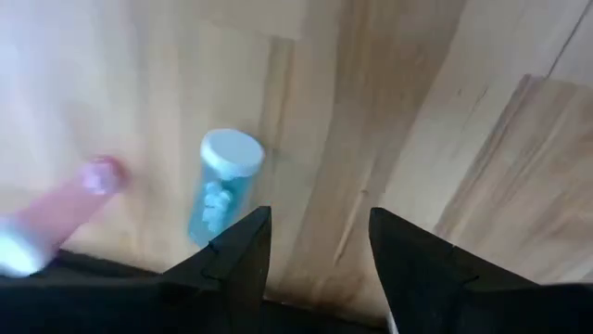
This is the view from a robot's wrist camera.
Input: If the pink bottle at (56, 212) tows the teal medicine bottle at (220, 188) behind it, which way is the pair heading in the image, right or left?
Output: left
Input: In a frame centered on the teal medicine bottle at (220, 188) with image x pointing right, is the x coordinate of the pink bottle at (56, 212) negative or positive?
Output: negative
